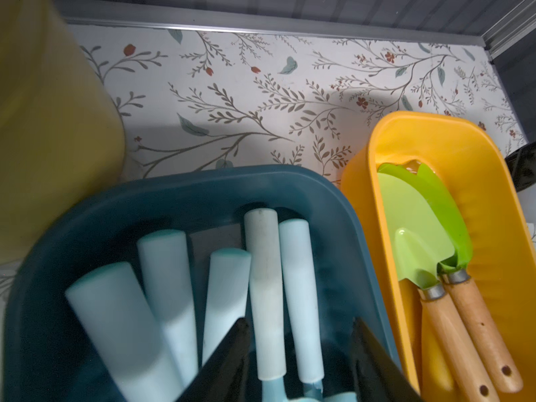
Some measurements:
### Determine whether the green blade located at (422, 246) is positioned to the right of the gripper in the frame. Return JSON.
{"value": true}

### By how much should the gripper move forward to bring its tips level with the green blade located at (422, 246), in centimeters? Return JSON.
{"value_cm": 9.2}

